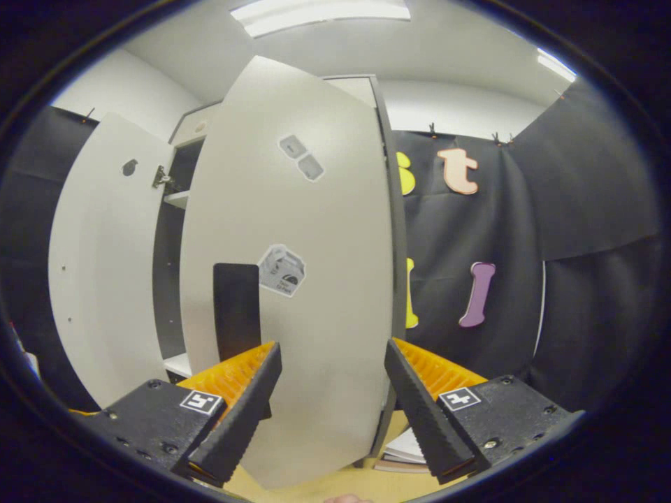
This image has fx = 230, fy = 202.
Camera-to-point at (444, 115) range in centimetres?

90 centimetres

Camera-to-point at (358, 92) range in centimetres?

34 centimetres

Camera-to-point at (449, 397) range in centimetres?

6 centimetres

Camera-to-point at (178, 394) range in centimetres?

6 centimetres

Camera-to-point at (441, 235) range in centimetres?

76 centimetres

Camera-to-point at (406, 383) range in centimetres?

10 centimetres

How far does the point at (381, 147) lie from the point of view of this shot in centimetres?

31 centimetres

What is the distance between the point at (444, 115) and the point at (178, 394), measured point to point in centimetres?

141 centimetres

